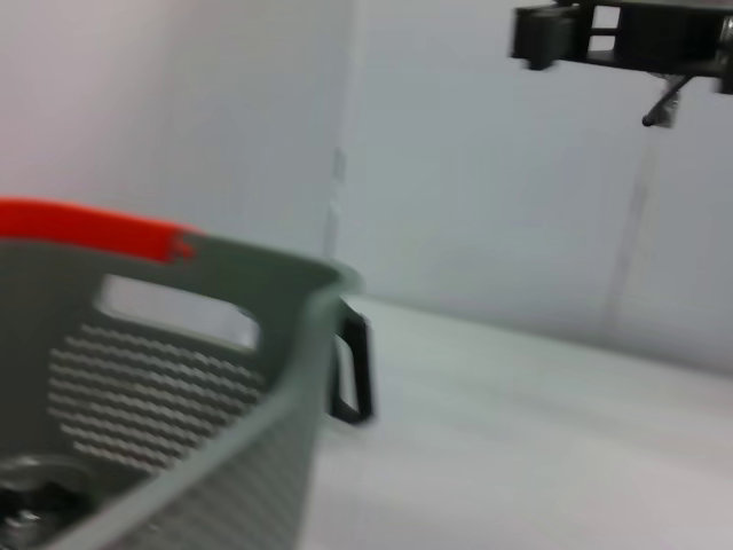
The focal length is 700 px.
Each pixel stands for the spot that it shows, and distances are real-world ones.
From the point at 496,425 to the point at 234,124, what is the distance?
1.295 feet

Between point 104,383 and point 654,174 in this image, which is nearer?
point 104,383

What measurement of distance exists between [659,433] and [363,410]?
29.4 centimetres

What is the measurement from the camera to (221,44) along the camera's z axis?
26.45 inches

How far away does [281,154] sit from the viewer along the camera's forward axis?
32.28 inches

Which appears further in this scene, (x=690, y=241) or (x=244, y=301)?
(x=690, y=241)

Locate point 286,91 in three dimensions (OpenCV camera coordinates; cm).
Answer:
(-8.4, -21.7, 80.5)

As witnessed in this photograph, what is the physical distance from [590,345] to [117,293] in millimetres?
601

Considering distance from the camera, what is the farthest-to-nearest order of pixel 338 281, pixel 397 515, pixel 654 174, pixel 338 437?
pixel 654 174 → pixel 338 437 → pixel 397 515 → pixel 338 281

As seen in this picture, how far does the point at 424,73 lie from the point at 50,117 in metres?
0.529

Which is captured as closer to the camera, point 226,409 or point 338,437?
point 226,409

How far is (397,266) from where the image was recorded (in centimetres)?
97.3

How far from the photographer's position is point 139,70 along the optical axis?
57.4cm

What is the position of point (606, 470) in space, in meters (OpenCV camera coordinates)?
(0.200, 0.155, 0.572)

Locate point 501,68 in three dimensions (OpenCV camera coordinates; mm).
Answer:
(176, -265, 876)

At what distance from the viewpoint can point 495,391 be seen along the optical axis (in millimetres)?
705

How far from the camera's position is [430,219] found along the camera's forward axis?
3.099 feet

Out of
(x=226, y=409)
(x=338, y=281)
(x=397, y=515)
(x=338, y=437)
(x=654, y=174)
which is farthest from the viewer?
(x=654, y=174)

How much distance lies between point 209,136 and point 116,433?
1.117ft

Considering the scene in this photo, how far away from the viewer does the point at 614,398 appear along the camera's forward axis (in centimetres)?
72.4

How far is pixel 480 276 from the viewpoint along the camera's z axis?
3.084 feet

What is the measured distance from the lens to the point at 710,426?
0.685 m

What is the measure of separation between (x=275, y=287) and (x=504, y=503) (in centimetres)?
25.3
